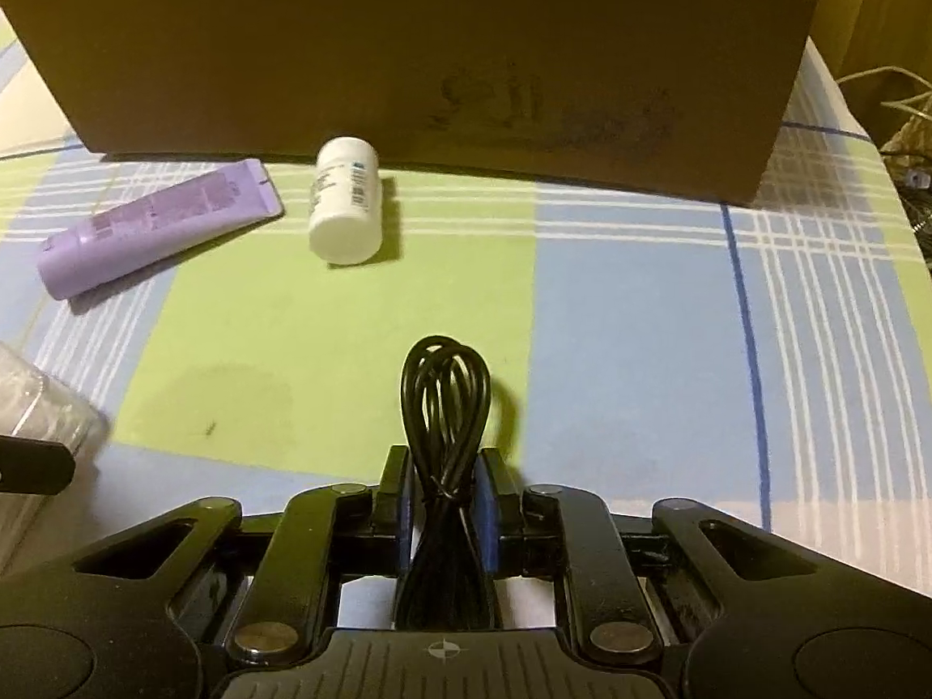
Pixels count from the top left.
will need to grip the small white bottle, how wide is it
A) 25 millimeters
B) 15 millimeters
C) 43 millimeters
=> A
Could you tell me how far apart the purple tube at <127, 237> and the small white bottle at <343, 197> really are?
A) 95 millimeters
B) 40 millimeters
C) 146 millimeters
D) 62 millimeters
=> A
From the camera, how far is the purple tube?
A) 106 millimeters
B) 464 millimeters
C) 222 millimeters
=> C
